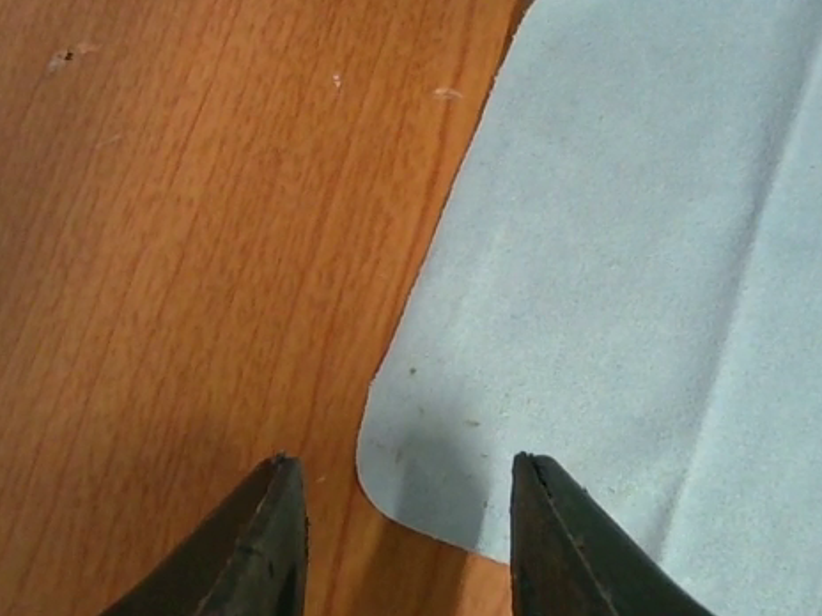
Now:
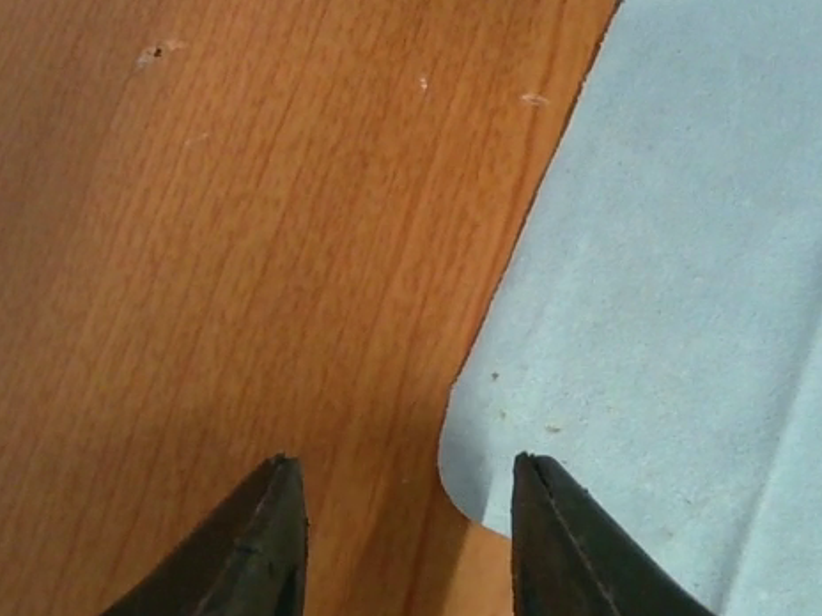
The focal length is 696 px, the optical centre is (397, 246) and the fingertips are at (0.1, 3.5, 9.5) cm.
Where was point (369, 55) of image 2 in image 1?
[282, 54]
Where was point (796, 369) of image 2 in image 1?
[714, 352]
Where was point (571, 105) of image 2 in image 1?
[483, 98]
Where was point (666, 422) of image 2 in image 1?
[587, 411]
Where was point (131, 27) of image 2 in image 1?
[42, 31]
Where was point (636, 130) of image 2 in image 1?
[549, 121]
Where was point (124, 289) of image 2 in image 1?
[34, 293]
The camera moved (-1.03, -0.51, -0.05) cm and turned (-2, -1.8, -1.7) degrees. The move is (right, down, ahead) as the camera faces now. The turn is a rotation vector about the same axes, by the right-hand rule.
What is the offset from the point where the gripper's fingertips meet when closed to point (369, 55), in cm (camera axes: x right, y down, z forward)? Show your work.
Match in image 1: (282, 54)
Lens distortion: small
With the camera's turn undone = (282, 54) rotated by (2, 1.8, 1.7) degrees = (309, 26)
Shift in x = 309 - 369 = -60 px
Pixels from centre = 309 - 397 = -88 px
Depth = (focal length * move right - pixels from centre * move ahead) / shift = (696 * (-1.03) - (-88) * (-0.05)) / (-60) = (-716.88 - 4.4) / (-60) = -721.28 / (-60) = 12.0 cm
Right of the camera = (x - centre x) * depth / focal length = (369 - 397) * 12.0 / 696 = -0.5 cm
Down from the camera = (y - centre y) * depth / focal length = (55 - 246) * 12.0 / 696 = -3.3 cm
Offset = (right, down, depth) - fingertips = (-0.5, -3.3, 12.0) - (0.1, 3.5, 9.5) = (-0.6, -6.8, 2.5) cm
Would closing now pinch that exact spot? no
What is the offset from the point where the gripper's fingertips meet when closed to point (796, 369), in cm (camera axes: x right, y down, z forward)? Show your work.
Match in image 1: (714, 352)
Lens distortion: small
With the camera's turn undone = (714, 352) rotated by (2, 1.8, 1.7) degrees = (736, 338)
Shift in x = 736 - 796 = -60 px
Pixels from centre = 736 - 397 = 339 px
Depth = (focal length * move right - pixels from centre * move ahead) / shift = (696 * (-1.03) - 339 * (-0.05)) / (-60) = (-716.88 - (-16.95)) / (-60) = -699.93 / (-60) = 11.7 cm
Right of the camera = (x - centre x) * depth / focal length = (796 - 397) * 11.7 / 696 = 6.7 cm
Down from the camera = (y - centre y) * depth / focal length = (369 - 246) * 11.7 / 696 = 2.1 cm
Offset = (right, down, depth) - fingertips = (6.7, 2.1, 11.7) - (0.1, 3.5, 9.5) = (6.6, -1.4, 2.2) cm
Would closing now pinch that exact spot? no
